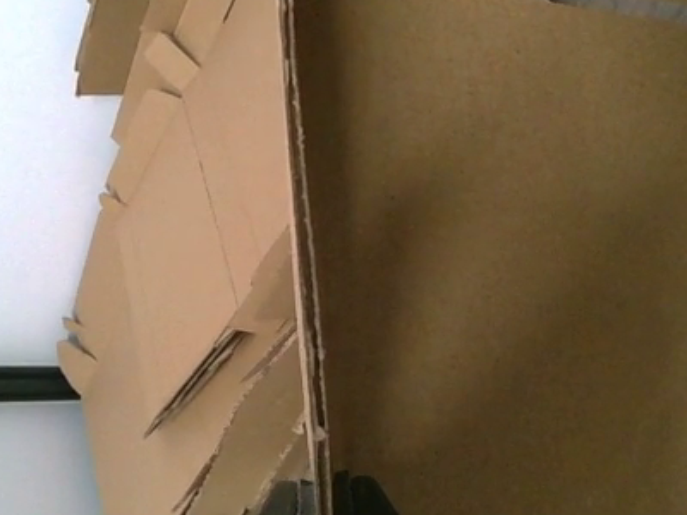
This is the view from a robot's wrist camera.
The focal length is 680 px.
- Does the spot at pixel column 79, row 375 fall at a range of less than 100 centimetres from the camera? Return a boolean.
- True
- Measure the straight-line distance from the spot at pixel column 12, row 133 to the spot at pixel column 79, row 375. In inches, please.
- 11.2 inches.
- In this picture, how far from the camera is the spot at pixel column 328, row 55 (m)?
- 0.154 metres.
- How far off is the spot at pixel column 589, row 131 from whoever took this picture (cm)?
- 17.1 centimetres.
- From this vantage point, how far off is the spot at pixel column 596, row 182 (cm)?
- 16.7 centimetres.
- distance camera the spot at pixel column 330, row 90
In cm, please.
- 15.2 centimetres.
